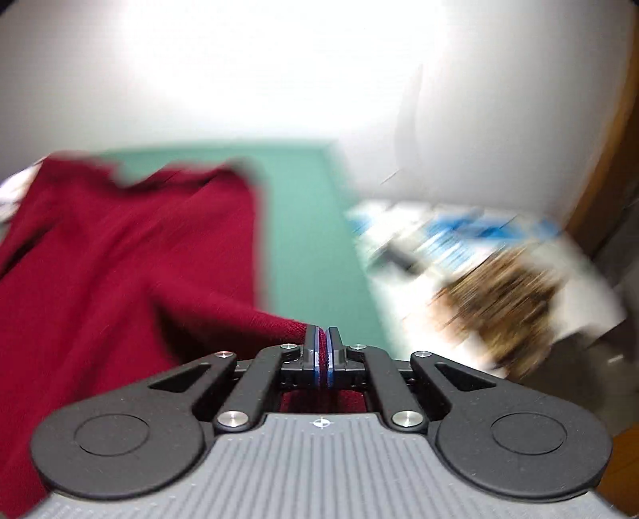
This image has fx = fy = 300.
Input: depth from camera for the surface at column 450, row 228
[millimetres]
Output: ~643 millimetres
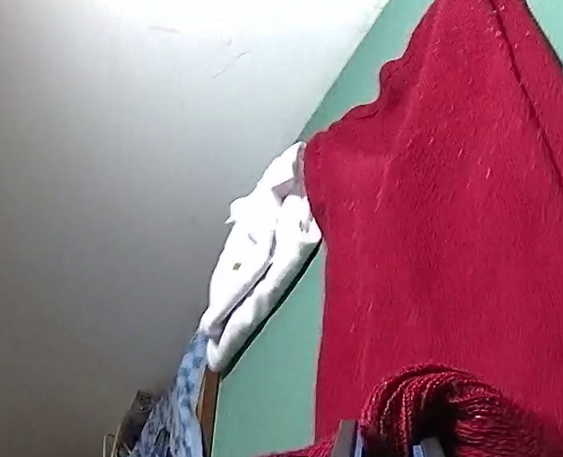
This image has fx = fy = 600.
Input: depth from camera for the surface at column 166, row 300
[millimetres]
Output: ~987 millimetres
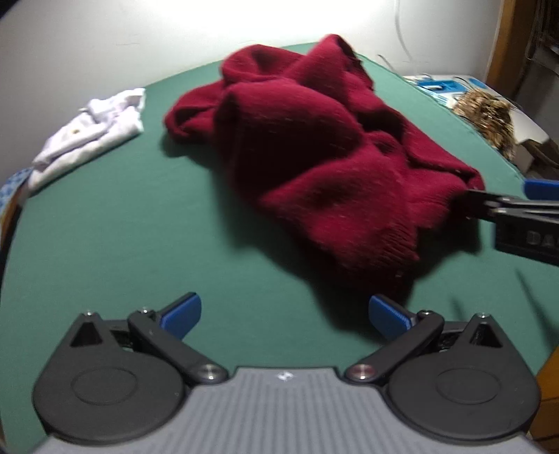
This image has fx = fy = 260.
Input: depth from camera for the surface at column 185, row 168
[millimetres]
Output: ~305 millimetres
